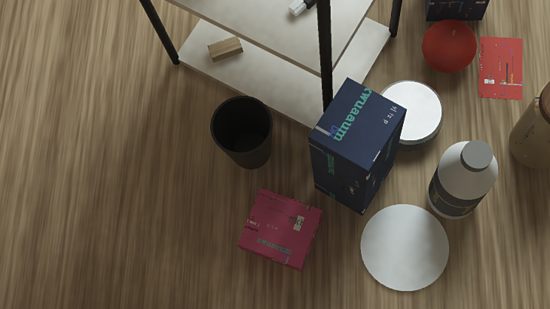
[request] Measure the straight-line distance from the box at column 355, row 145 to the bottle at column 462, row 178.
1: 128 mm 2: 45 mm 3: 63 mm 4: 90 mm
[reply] 1: 128 mm
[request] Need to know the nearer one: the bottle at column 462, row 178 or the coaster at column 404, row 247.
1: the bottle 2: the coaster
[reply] 1: the bottle
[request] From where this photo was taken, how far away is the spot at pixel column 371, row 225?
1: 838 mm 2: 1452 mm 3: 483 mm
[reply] 1: 838 mm
